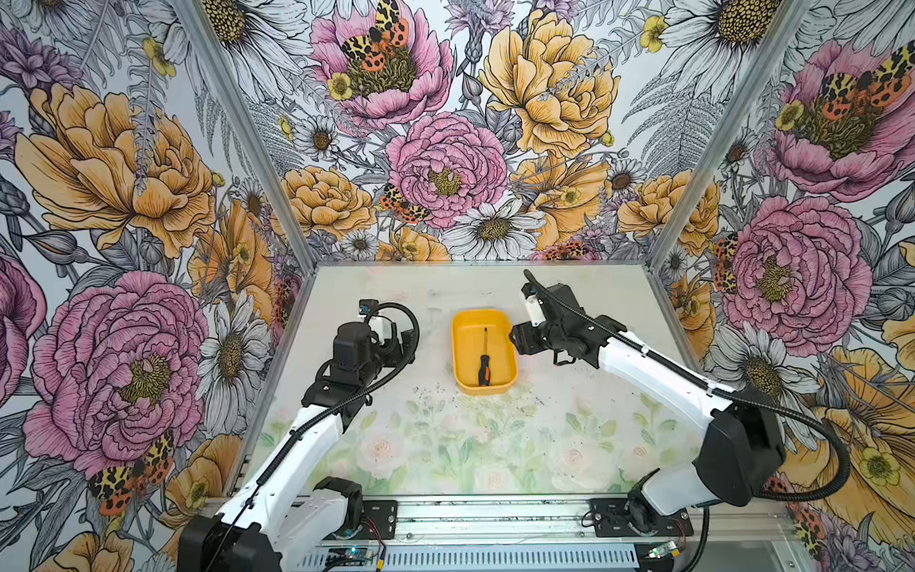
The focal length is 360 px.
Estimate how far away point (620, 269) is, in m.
1.244
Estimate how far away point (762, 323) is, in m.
0.833
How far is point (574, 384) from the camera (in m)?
0.959
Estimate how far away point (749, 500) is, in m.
0.430
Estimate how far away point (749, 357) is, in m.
0.869
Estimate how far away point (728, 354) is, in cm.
93.9
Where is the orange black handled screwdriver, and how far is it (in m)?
(485, 373), 0.940 m
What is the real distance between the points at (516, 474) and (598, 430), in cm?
23.1
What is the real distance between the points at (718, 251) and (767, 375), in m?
0.338
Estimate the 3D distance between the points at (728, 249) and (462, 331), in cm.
73.4
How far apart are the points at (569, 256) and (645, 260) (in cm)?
27.3
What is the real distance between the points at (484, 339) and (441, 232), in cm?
38.5
